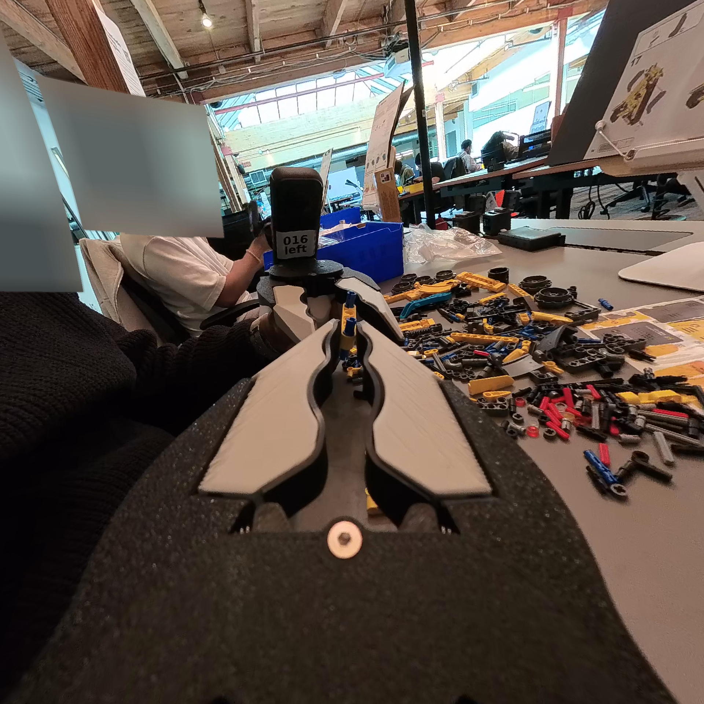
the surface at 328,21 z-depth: 178.7 in.
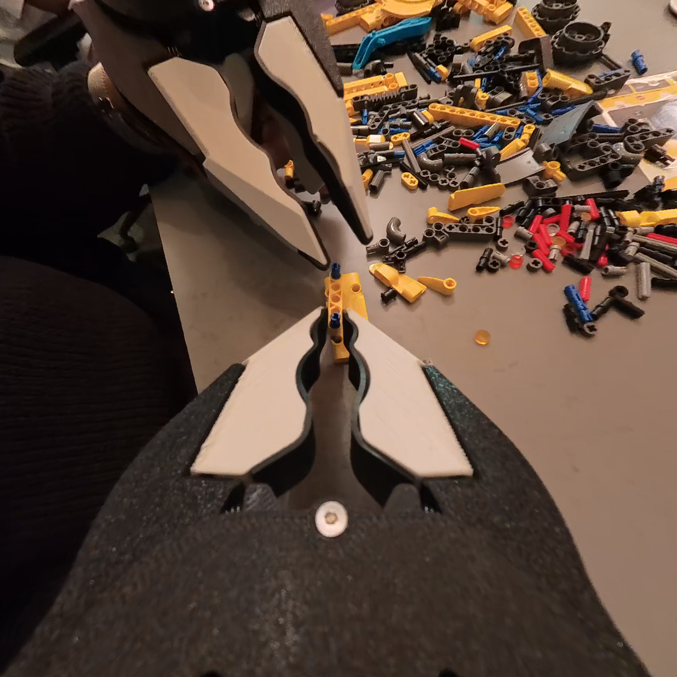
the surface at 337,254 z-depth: 7.8 in.
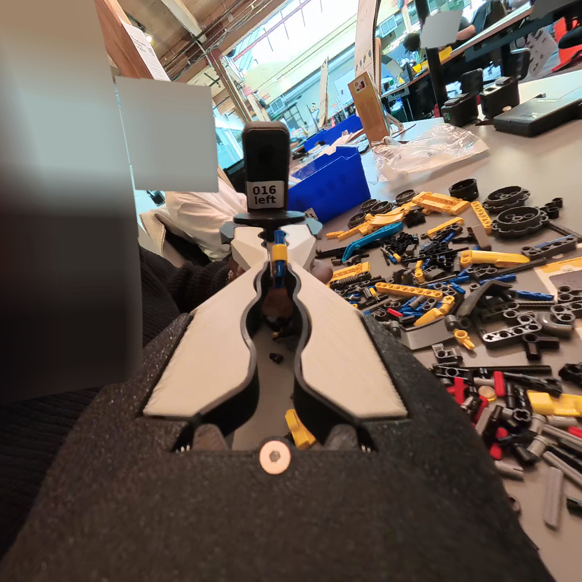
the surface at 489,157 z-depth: 16.6 in.
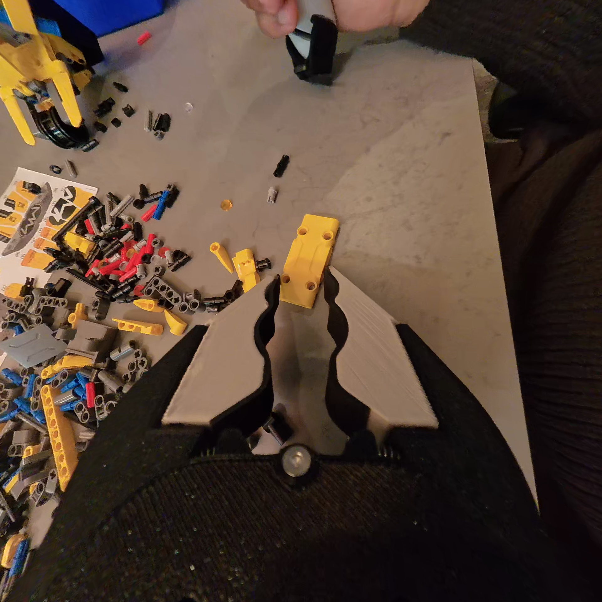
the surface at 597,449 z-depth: 4.0 in.
